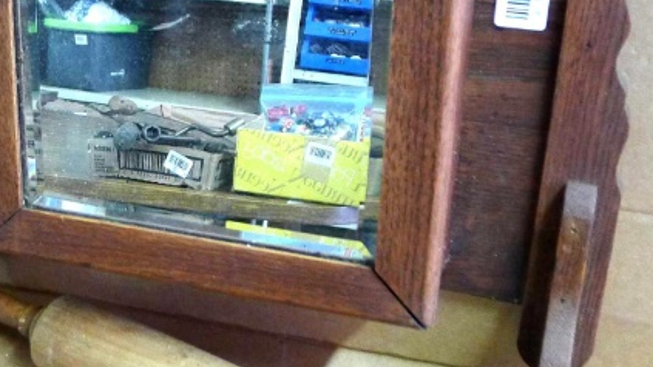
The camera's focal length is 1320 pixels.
What depth would a depth sensor at the camera report for the oak wood frame located at x=500, y=62, in metres?
Answer:
1.050m
